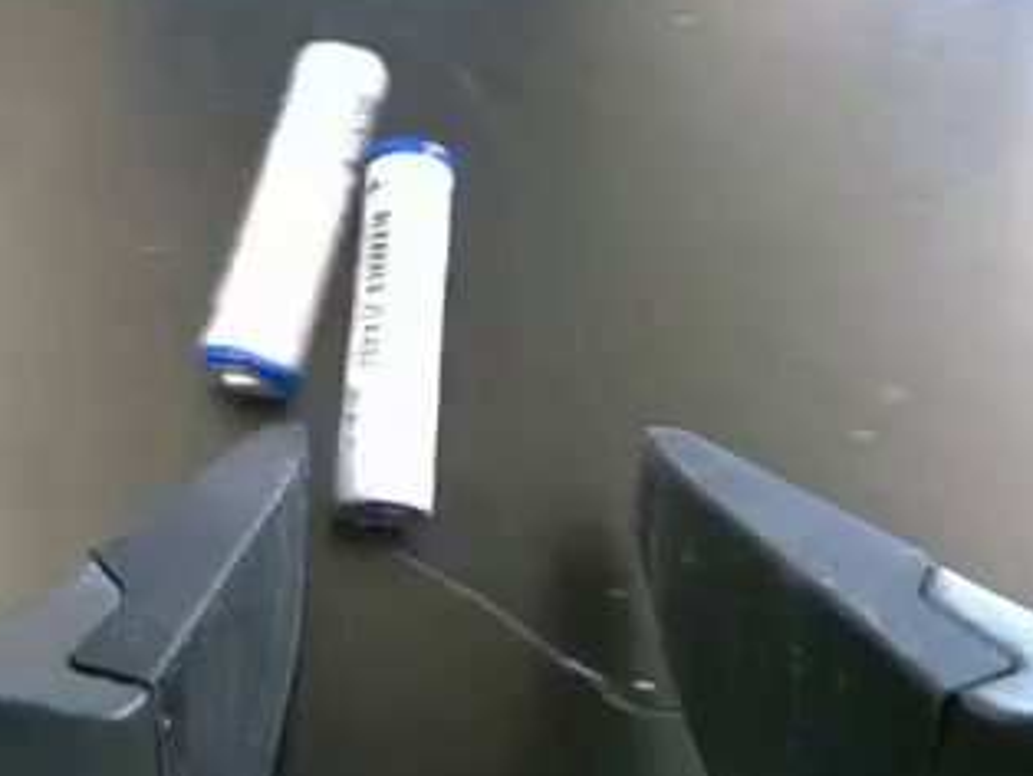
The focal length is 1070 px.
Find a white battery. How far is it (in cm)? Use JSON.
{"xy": [268, 300], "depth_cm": 11.2}
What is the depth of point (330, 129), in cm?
12.2
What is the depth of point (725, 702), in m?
0.084
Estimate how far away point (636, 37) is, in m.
0.145
